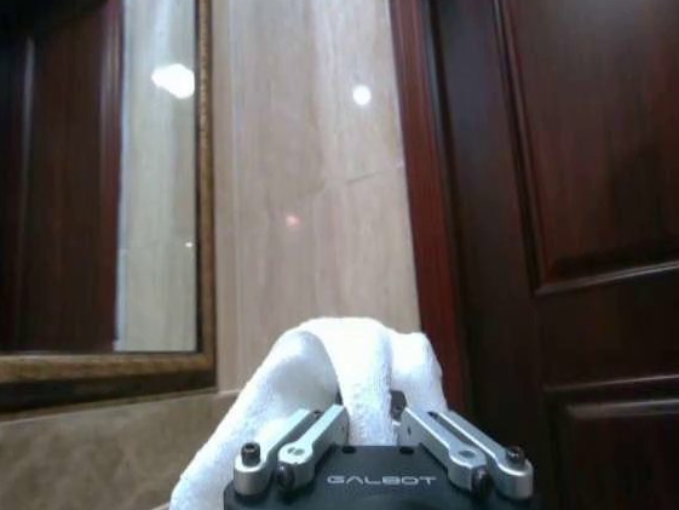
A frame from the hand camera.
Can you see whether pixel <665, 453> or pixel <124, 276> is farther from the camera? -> pixel <124, 276>
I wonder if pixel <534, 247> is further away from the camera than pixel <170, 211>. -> no
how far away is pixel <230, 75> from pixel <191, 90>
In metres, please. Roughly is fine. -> 0.11 meters
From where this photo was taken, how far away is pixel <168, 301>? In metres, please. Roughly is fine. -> 0.92 meters
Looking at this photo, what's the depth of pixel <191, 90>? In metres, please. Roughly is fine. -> 0.86 meters
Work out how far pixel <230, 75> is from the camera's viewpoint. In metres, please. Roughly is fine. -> 0.94 meters
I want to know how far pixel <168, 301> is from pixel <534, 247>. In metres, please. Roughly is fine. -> 0.78 meters
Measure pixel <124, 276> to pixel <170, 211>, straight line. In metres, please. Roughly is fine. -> 0.16 meters
